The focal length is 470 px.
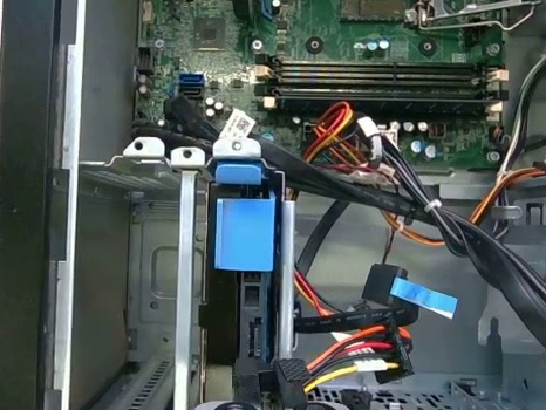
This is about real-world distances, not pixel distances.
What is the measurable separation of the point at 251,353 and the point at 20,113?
117mm

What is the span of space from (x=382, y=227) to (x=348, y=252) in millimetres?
29

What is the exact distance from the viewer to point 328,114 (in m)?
0.27

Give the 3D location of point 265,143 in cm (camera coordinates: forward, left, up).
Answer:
(23.7, 0.4, 3.1)

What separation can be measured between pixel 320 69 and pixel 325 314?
16.4 centimetres

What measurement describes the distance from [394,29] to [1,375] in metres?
0.30

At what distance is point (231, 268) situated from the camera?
16.8 cm

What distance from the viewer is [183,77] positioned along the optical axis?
0.31m

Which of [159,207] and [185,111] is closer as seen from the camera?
[185,111]

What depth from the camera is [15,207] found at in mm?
149

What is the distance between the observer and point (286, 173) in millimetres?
243

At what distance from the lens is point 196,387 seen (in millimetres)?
171

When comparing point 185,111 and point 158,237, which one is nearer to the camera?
point 185,111

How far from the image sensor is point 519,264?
232 millimetres

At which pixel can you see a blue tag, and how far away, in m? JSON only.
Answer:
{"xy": [422, 298], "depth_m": 0.180}

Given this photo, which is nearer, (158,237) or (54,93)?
(54,93)

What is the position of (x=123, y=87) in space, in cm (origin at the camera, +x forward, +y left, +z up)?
(27.9, 9.2, 7.3)

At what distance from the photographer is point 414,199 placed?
26.6 cm
